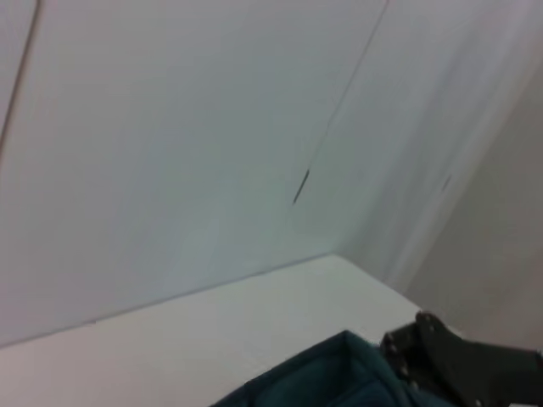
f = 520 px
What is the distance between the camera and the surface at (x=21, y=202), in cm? 31.4 centimetres
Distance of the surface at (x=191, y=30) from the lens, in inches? 13.7 inches
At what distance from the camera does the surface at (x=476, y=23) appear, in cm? 81.8 centimetres
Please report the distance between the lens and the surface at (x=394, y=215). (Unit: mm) 1048 millimetres
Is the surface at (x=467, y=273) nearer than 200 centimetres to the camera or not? yes
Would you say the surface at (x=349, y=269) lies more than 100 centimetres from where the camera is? no
